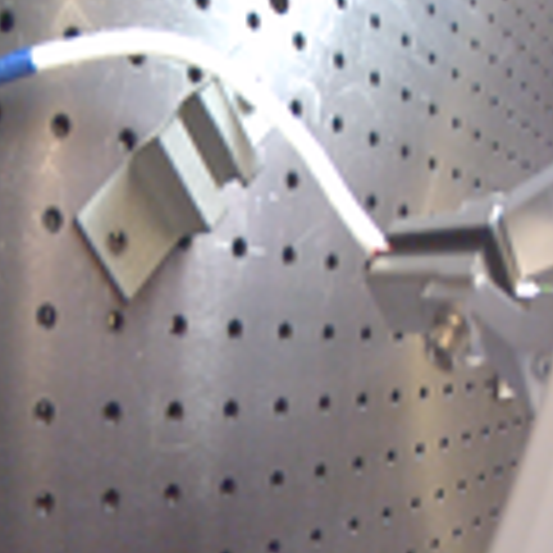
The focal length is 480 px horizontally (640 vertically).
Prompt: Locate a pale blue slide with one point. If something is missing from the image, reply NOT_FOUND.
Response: NOT_FOUND

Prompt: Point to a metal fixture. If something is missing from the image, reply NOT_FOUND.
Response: (180, 185)

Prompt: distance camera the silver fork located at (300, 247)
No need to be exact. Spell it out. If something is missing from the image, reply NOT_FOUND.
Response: NOT_FOUND

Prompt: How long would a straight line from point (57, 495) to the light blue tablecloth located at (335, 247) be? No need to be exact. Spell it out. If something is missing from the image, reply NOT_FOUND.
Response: NOT_FOUND

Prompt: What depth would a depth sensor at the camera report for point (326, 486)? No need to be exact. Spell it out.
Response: twenty-two centimetres

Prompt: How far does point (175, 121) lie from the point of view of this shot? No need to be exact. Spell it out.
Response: fifteen centimetres

